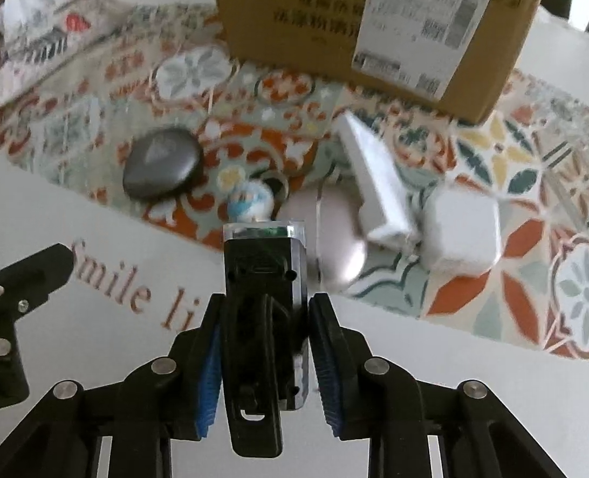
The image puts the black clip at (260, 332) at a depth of 3.7 inches.
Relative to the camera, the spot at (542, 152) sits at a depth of 8.8 inches.
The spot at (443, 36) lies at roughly 6.9 inches from the camera.
